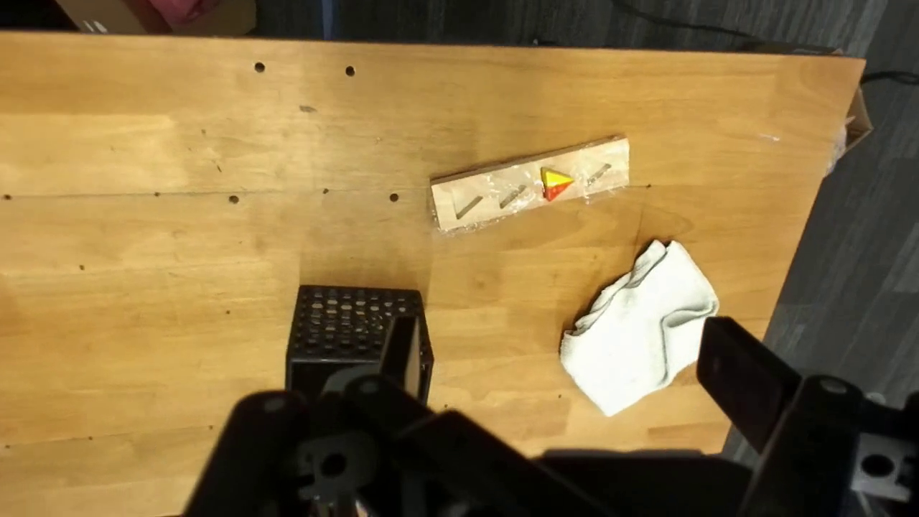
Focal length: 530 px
**Question:** Compared with the crate at 355,324, is the cloth at 639,349 on the right or the left in the picture?
**Answer:** right

**Question:** Given a 130 mm finger opening, is the board at 530,181 too wide?
**Answer:** nope

**Question:** In the picture, would the board at 530,181 be moved right or left to get to the crate at 355,324?
**Answer:** left

**Question:** On the screen, which way vertically is the cloth at 639,349 from the board at 530,181? Up or down?
**Answer:** down

**Question:** To land on the crate at 355,324, should the board at 530,181 move up or down on screen?
**Answer:** down

